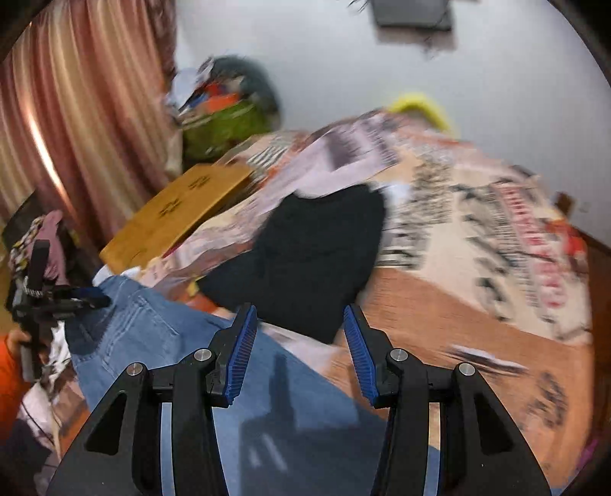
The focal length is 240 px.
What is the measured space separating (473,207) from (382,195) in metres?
0.184

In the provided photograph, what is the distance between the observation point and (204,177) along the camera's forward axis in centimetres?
74.9

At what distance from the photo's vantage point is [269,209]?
1.551ft

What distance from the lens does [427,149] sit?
435 millimetres

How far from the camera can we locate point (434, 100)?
90.2 cm

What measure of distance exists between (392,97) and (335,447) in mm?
1420

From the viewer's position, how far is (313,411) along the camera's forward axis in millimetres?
148

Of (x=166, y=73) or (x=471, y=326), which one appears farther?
(x=166, y=73)

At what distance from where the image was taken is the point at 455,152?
0.419m

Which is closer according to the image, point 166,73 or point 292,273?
point 292,273

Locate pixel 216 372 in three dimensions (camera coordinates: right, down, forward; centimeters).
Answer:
(-2.8, 4.1, 6.9)

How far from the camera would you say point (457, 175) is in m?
0.385

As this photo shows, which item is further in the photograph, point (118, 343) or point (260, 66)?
point (260, 66)

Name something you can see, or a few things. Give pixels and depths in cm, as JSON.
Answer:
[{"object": "patterned bedspread", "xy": [497, 244], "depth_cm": 26.7}]

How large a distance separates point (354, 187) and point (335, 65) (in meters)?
1.168

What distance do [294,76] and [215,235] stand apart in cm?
131.1

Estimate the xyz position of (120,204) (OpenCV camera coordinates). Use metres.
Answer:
(-1.176, -0.314, 1.195)

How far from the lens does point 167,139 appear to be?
53.53 inches
